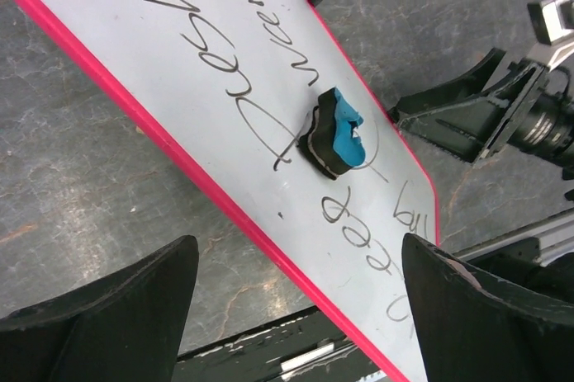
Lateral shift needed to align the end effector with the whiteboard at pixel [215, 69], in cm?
Left 4.7 centimeters
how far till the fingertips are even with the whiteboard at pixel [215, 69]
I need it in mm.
106 millimeters
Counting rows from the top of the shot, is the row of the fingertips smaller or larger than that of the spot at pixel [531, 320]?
Smaller
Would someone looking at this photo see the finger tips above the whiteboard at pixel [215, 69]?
No
